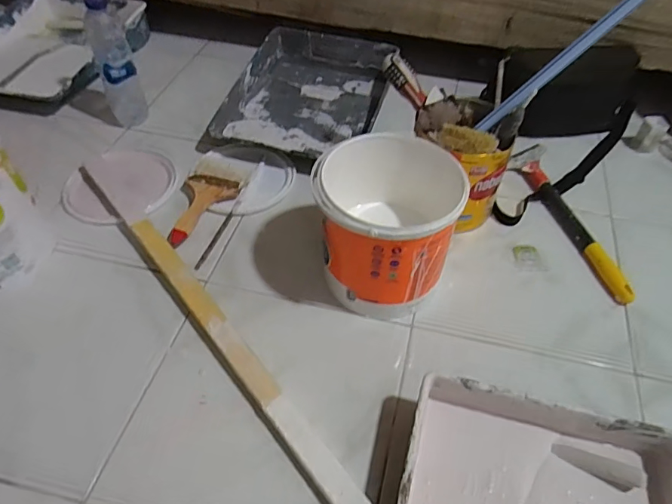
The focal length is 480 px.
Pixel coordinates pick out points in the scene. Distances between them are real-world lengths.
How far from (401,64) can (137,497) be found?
2.160 ft

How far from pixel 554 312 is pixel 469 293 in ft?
0.41

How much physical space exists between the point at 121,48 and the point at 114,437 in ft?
2.18

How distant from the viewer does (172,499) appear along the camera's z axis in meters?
0.54

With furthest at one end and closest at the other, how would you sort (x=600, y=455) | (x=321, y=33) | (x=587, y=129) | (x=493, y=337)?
(x=321, y=33) → (x=587, y=129) → (x=493, y=337) → (x=600, y=455)

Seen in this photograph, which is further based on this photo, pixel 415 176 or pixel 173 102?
pixel 173 102

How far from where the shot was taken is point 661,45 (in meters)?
0.95

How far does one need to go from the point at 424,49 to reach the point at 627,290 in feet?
2.36

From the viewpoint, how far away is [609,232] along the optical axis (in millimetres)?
816

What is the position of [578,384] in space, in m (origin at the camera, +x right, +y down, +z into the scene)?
(0.324, 0.176, 0.624)

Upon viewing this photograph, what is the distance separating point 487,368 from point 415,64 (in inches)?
31.71

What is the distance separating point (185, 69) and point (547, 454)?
1.05 meters

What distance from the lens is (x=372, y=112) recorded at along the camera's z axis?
0.96 metres

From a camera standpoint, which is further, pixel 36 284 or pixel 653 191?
pixel 653 191

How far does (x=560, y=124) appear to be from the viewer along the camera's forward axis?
963 millimetres

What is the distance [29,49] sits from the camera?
120.4 cm

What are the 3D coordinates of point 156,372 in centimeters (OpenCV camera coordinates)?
(-23.0, 15.5, 63.9)

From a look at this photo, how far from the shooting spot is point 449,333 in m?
0.67

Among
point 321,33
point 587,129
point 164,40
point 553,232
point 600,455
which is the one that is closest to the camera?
point 600,455

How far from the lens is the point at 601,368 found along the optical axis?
0.63m

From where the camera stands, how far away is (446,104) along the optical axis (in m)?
0.68

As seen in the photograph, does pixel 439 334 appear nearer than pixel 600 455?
No

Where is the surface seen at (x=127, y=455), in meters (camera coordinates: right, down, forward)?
(-0.239, 0.234, 0.573)
